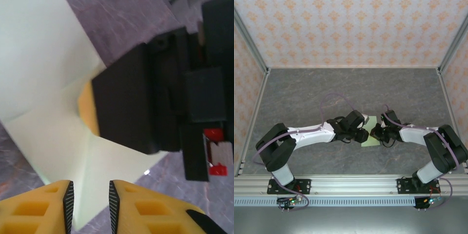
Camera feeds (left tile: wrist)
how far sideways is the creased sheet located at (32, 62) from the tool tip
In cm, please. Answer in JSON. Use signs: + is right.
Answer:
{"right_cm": -4.5}
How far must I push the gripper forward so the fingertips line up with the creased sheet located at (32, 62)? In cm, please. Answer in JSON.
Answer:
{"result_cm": 7.9}
